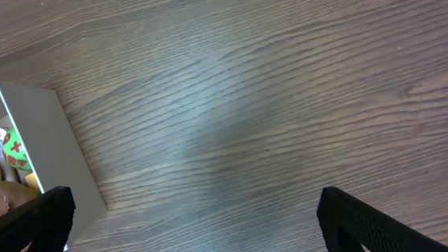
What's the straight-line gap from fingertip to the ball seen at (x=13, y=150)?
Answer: about 28.8 centimetres
